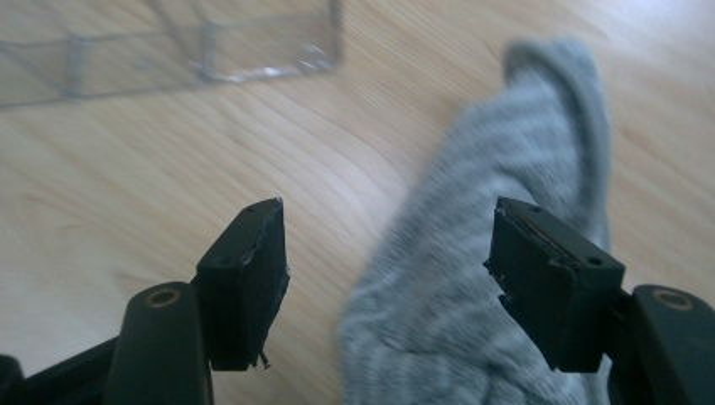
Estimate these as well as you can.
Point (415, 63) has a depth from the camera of 22.1 centimeters.
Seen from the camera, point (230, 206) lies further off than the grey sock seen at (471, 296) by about 3.6 centimeters.
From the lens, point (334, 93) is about 21.5 centimeters away.
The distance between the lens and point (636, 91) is 21.6 centimeters.
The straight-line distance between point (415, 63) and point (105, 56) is 19.0 centimeters.
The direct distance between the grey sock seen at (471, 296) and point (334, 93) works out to 13.4 centimeters.
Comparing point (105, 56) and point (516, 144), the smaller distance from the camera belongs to point (516, 144).
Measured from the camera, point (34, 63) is 22.1 centimeters away.
